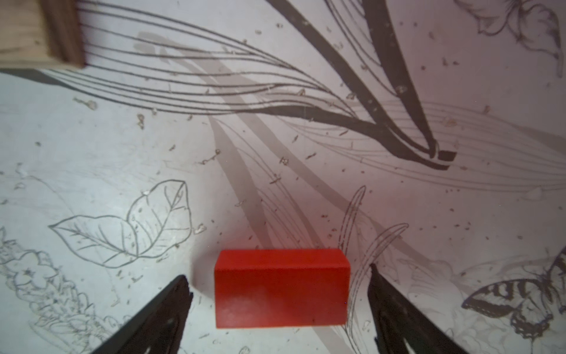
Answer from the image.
How far do the arm's fingertips sit from the red block? Give it in cm.
=> approx. 0.7 cm
